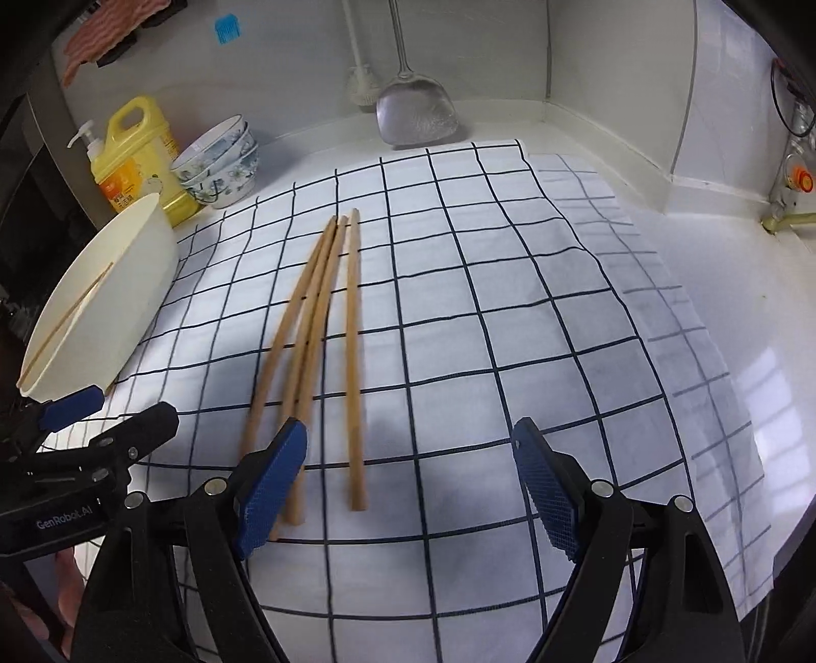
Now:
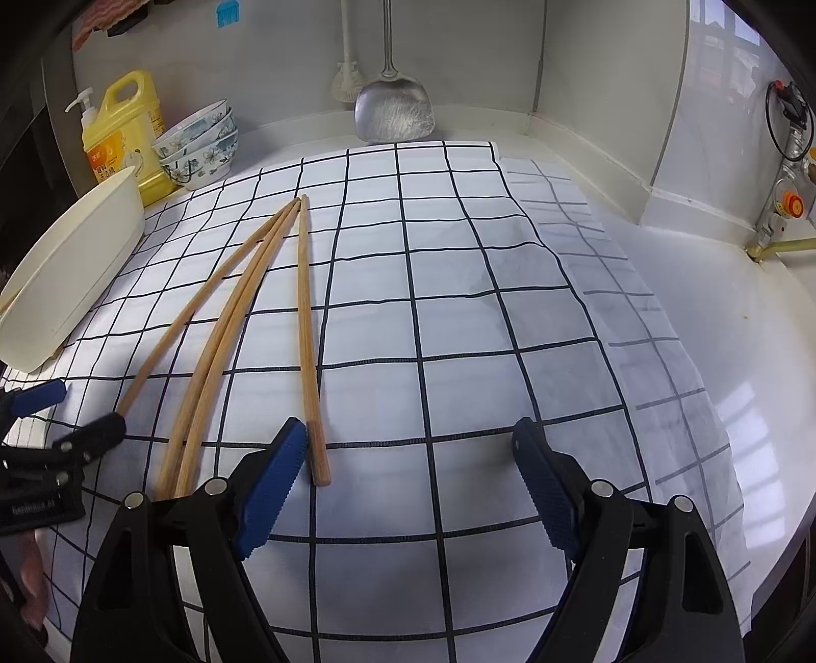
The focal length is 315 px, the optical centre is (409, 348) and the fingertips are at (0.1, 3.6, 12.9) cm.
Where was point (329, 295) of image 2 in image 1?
[401, 314]
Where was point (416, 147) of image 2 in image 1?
[448, 151]
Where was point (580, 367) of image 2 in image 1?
[627, 364]
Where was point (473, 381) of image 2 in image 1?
[542, 386]
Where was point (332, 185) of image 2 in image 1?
[372, 196]
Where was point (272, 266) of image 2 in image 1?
[335, 287]
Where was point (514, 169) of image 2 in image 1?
[544, 166]
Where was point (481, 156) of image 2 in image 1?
[511, 155]
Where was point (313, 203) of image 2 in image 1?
[361, 217]
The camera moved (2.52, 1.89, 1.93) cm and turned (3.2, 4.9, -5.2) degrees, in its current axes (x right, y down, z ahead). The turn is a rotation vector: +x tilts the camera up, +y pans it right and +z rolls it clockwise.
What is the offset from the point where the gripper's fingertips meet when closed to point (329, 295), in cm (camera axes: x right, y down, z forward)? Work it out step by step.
In image 1: (401, 314)
Lens distortion: too large to triangulate
Estimated depth ≈ 17.1 cm
Right of the camera ≈ -4.5 cm
Down from the camera ≈ -3.0 cm
From the fingertips = (right, down, depth) - fingertips = (-4.5, -3.0, 17.1) - (0.1, 3.6, 12.9) = (-4.6, -6.6, 4.2) cm
If I closed now, would that point be between the fingertips? no
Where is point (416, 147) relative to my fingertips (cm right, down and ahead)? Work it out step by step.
In image 1: (448, 151)
Lens distortion: too large to triangulate
Estimated depth ≈ 26.1 cm
Right of the camera ≈ 0.7 cm
Down from the camera ≈ -19.6 cm
From the fingertips = (right, down, depth) - fingertips = (0.7, -19.6, 26.1) - (0.1, 3.6, 12.9) = (0.6, -23.2, 13.2) cm
If I closed now, would that point be between the fingertips? no
